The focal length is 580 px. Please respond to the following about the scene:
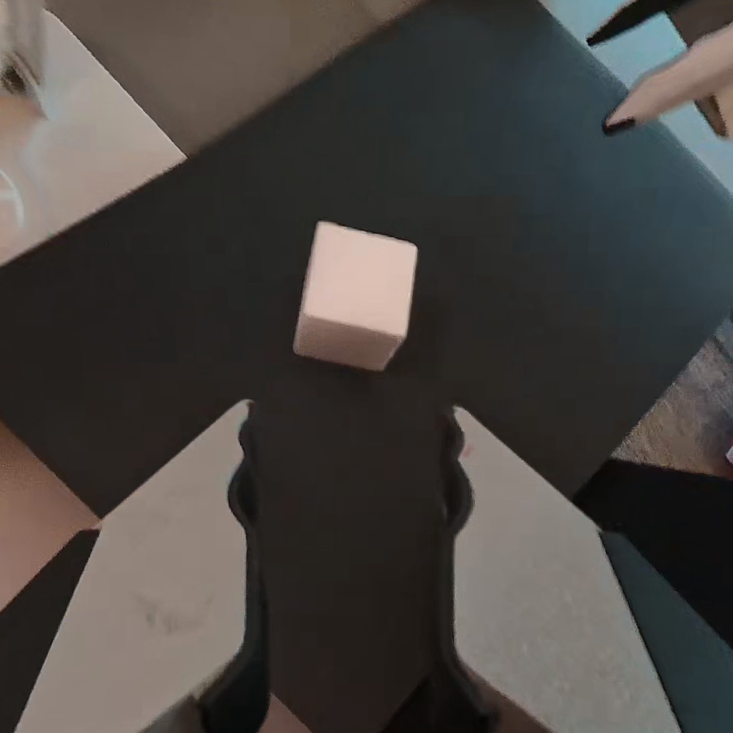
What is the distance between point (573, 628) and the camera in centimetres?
7.2

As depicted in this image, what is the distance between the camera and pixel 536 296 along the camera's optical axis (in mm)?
366

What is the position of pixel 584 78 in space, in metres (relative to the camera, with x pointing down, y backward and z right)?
(-0.190, -0.441, 0.148)

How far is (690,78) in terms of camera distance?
0.32 m

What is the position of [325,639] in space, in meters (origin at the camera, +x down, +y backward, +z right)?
(0.135, -0.262, -0.021)

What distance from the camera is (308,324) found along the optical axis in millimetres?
277

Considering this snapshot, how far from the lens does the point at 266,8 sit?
1.293 feet

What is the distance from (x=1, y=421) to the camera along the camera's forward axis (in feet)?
0.84

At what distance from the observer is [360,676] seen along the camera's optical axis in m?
0.26

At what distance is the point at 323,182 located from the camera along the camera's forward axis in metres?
0.36

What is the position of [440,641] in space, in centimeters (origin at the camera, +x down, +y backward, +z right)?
(3.6, -7.0, 0.9)

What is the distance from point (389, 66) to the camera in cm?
40.0
